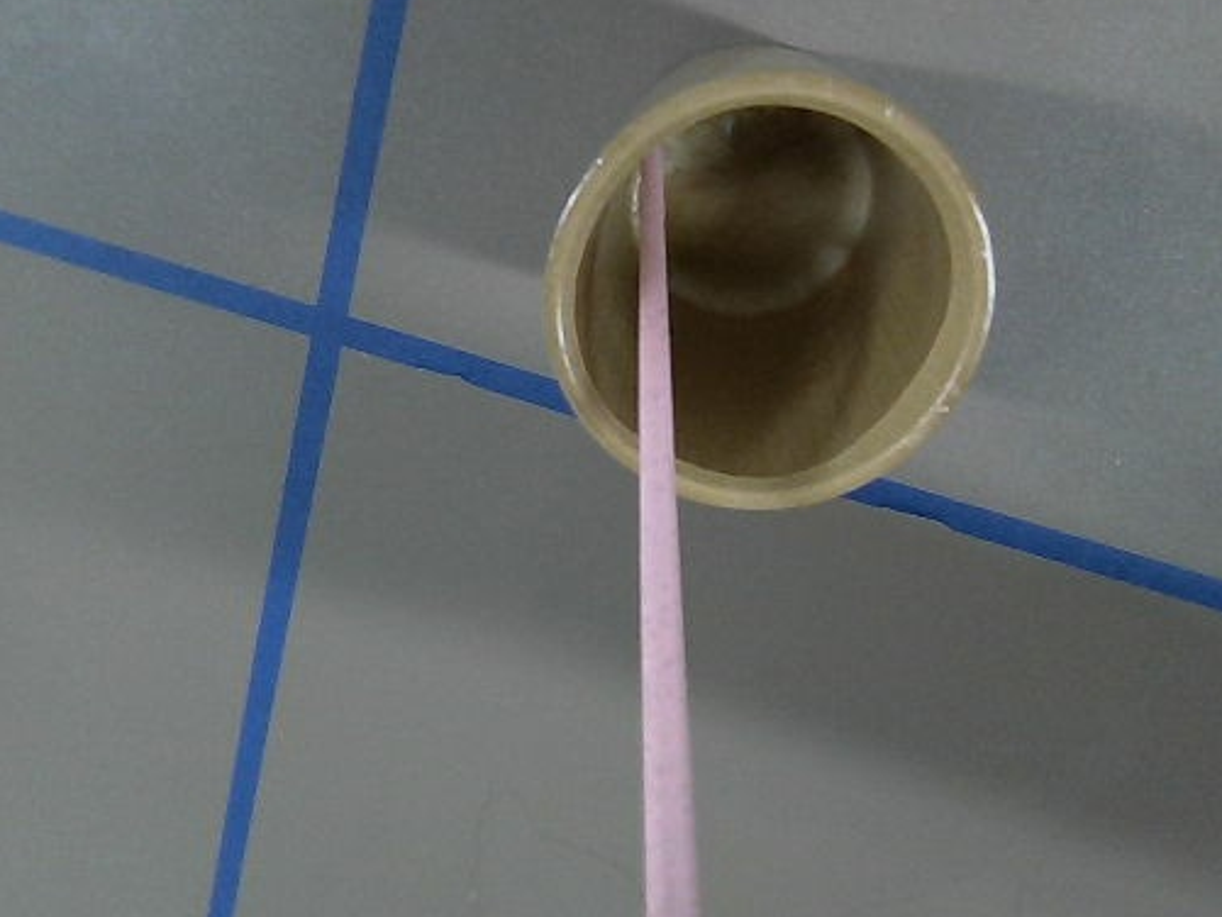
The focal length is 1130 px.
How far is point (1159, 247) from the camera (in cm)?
31.6
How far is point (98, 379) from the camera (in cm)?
36.8
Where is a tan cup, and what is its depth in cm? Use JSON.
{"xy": [830, 242], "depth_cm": 31.8}
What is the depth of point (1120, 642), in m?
0.361
